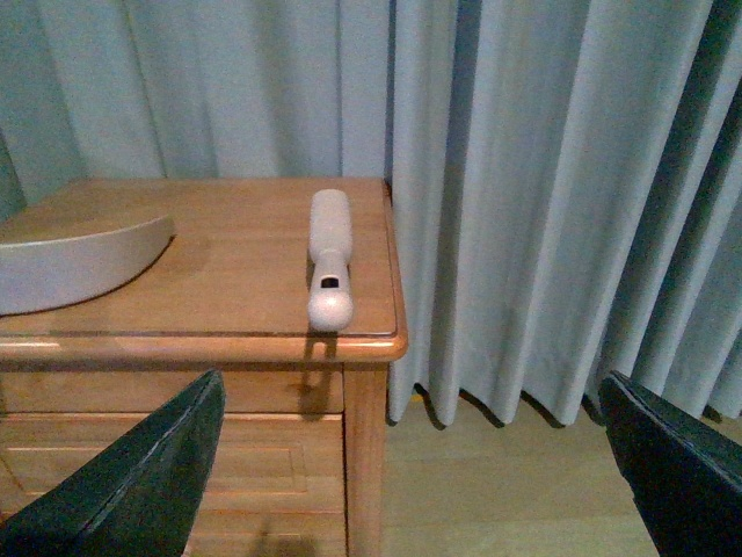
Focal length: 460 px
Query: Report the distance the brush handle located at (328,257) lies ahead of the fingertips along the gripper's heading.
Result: ~222 mm
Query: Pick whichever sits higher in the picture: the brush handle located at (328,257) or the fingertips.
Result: The brush handle located at (328,257)
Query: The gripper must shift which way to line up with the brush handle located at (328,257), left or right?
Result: Left
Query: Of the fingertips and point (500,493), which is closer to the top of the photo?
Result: The fingertips
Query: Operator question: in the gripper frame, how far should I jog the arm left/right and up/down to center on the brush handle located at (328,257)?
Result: 39 mm to the left, then 81 mm down
